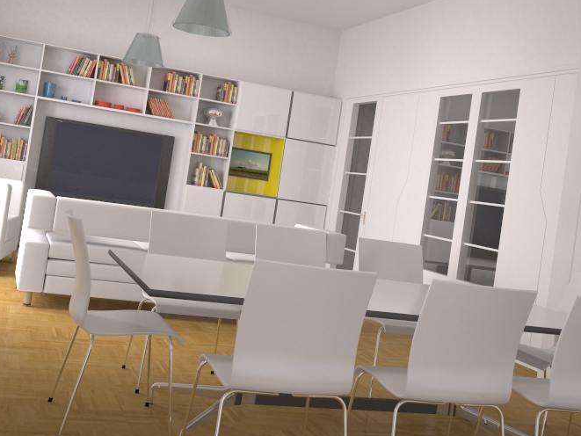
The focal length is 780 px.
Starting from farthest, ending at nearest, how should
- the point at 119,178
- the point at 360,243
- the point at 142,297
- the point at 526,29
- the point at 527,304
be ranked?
the point at 119,178, the point at 526,29, the point at 142,297, the point at 360,243, the point at 527,304

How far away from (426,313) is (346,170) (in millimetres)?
7503

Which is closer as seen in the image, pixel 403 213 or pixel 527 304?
pixel 527 304

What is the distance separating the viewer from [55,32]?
9.67 meters

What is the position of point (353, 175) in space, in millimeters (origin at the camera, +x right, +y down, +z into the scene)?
(860, -583, 10637)

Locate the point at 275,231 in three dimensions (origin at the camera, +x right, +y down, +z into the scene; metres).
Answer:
(-0.09, 0.08, 4.91)

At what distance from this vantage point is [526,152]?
692 centimetres

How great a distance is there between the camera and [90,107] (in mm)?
9680

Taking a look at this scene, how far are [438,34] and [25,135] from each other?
16.9ft

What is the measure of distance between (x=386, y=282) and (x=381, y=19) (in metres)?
6.09

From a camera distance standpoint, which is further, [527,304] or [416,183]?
[416,183]

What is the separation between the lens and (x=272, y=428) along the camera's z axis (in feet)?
12.9

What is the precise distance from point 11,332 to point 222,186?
5.53 meters

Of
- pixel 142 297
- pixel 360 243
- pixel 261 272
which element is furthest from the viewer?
pixel 142 297

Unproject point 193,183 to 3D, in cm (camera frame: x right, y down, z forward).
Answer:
(-128, -46, 1024)

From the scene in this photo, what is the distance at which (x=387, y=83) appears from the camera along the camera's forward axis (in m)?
9.54

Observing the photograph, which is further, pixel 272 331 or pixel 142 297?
pixel 142 297

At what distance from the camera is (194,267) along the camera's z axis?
3.88 m

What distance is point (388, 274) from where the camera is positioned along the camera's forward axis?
5.15m

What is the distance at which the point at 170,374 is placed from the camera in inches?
135

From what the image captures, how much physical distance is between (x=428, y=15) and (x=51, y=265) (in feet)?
17.0

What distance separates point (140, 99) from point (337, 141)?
9.01ft

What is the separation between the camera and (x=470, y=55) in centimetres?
789
